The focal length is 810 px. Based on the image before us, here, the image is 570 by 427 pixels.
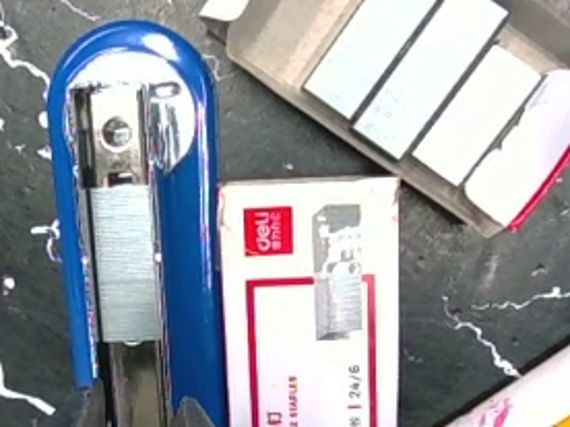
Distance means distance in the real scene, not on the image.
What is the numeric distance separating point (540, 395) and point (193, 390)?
0.256 feet

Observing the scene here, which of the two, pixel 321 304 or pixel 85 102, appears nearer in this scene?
pixel 85 102

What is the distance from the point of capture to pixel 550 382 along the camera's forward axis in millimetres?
187

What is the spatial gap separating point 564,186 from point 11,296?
0.127m

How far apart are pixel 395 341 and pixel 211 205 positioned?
0.160ft

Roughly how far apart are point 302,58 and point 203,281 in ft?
0.179

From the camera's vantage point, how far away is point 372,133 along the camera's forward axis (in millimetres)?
177

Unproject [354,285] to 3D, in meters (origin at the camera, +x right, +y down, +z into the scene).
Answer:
(0.014, 0.015, 0.173)

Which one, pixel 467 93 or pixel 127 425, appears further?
pixel 467 93

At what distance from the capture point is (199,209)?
0.532ft

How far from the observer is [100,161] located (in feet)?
0.497

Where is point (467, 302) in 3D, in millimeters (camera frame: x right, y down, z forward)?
(41, 21, 191)

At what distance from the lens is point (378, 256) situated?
173mm

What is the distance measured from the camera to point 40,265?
0.605ft

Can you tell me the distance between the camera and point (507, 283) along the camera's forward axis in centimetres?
19.2

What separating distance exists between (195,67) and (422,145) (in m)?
0.050

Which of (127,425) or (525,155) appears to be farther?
(525,155)

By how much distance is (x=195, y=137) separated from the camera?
0.163m

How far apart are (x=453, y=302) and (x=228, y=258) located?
5.5 cm

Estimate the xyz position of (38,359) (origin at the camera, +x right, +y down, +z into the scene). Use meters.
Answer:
(-0.059, 0.035, 0.186)

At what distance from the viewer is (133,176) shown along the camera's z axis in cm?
15.3
